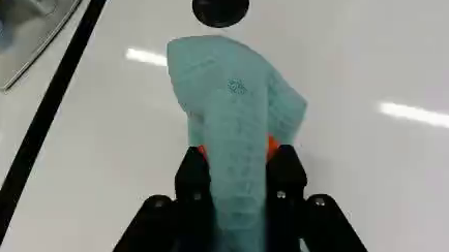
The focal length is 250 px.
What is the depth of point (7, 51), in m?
0.429
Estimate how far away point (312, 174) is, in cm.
30.3
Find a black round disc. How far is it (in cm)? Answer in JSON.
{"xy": [221, 1], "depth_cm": 38.7}
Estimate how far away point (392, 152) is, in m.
0.306
